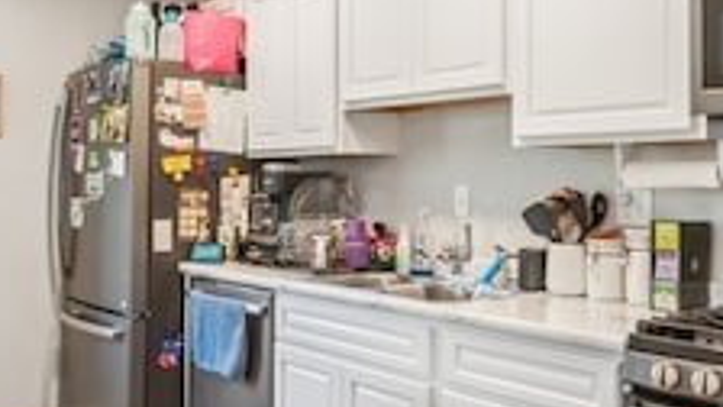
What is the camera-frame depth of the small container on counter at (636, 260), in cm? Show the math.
Opposite edges: (637, 226), (639, 306)
Real size across the line of sight ≈ 23.1 cm
Size in the image = √((639 − 637)² + (306 − 226)²) = 80 px
Focal length ≈ 890 px
Distance = focal length × real size / size in the image = 890 × 23.1 / 80 = 257.0 cm
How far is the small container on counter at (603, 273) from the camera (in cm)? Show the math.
Opposite edges: (606, 236), (606, 302)
Real size across the line of sight ≈ 19.6 cm
Size in the image = 302 − 236 = 66 px
Distance = focal length × real size / size in the image = 890 × 19.6 / 66 = 264.3 cm
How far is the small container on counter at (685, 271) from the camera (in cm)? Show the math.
Opposite edges: (681, 219), (681, 311)
Real size across the line of sight ≈ 24.9 cm
Size in the image = 311 − 219 = 92 px
Distance = focal length × real size / size in the image = 890 × 24.9 / 92 = 240.9 cm
